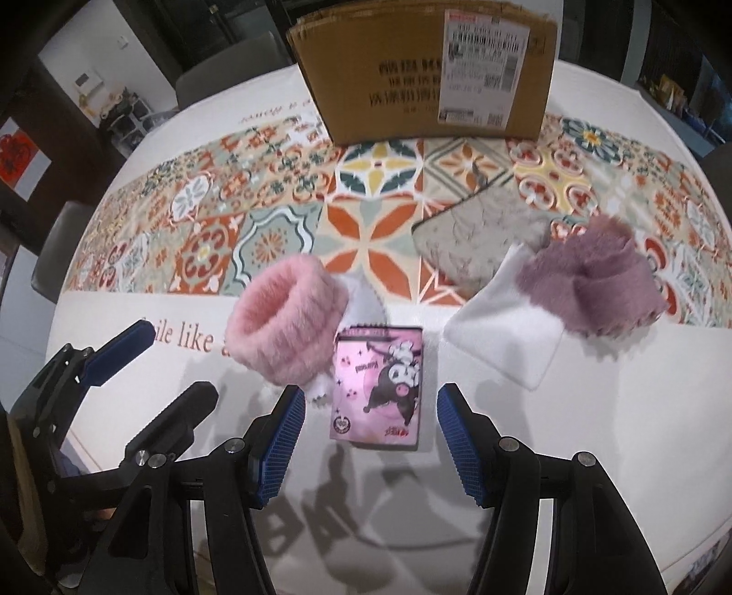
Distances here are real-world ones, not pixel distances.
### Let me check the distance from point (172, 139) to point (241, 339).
652 mm

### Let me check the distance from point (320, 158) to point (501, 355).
265 mm

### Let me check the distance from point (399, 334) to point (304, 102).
405 mm

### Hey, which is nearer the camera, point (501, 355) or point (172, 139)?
Point (501, 355)

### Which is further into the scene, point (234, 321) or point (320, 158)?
Point (320, 158)

